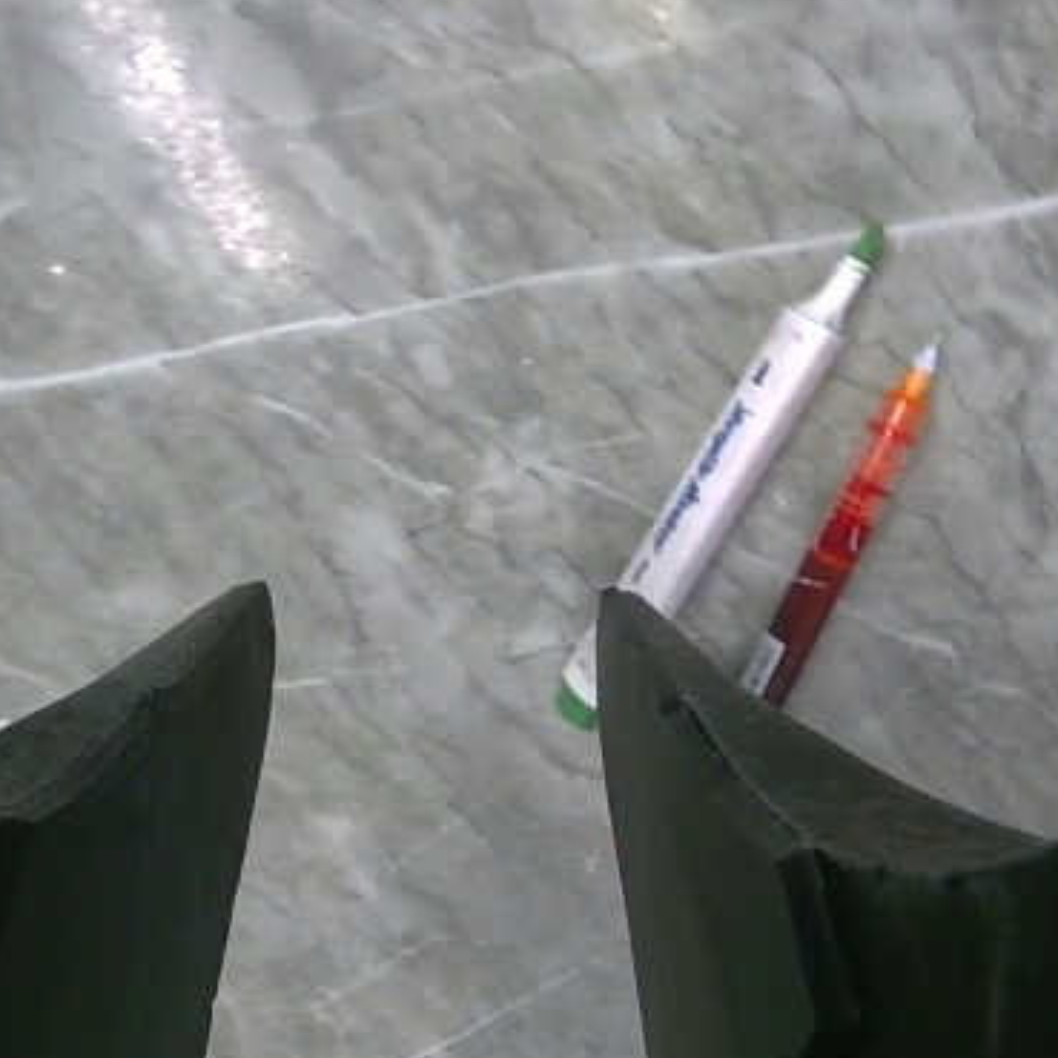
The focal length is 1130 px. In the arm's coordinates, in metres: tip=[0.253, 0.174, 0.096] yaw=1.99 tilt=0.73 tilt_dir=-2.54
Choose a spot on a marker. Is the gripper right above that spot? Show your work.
Marker: at (749, 431)
Going straight down, the gripper lands at: (513, 501)
Error right in the picture ≈ 0.046 m
Error up in the picture ≈ 0.015 m
Picture right, in the arm's axes = (cos(yaw), sin(yaw)) = (cos(1.99), sin(1.99)) = (-0.407, 0.913)
Picture up, in the arm's axes = (-sin(yaw), cos(yaw)) = (-0.913, -0.407)
Move = error right * picture right + error up * picture up = 0.046 * (-0.407, 0.913) + 0.015 * (-0.913, -0.407) = (-0.032, 0.036) m
New position = tip + move = (0.253, 0.174) + (-0.032, 0.036) = (0.221, 0.210) m
Distance to move = sqrt((-0.032)^2 + 0.036^2) = 0.048 m
Lined up (within 0.02 m)? 0.048 >= 0.02, so no
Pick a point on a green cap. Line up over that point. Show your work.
Green cap: at (572, 703)
Going straight down, the gripper lands at: (513, 501)
Error right in the picture ≈ 0.013 m
Error up in the picture ≈ -0.043 m
Picture right, in the arm's axes = (cos(yaw), sin(yaw)) = (cos(1.99), sin(1.99)) = (-0.407, 0.913)
Picture up, in the arm's axes = (-sin(yaw), cos(yaw)) = (-0.913, -0.407)
Move = error right * picture right + error up * picture up = 0.013 * (-0.407, 0.913) + (-0.043) * (-0.913, -0.407) = (0.034, 0.029) m
New position = tip + move = (0.253, 0.174) + (0.034, 0.029) = (0.287, 0.203) m
Distance to move = sqrt(0.034^2 + 0.029^2) = 0.045 m
Lined up before the move (within 0.02 m)? 0.045 >= 0.02, so no
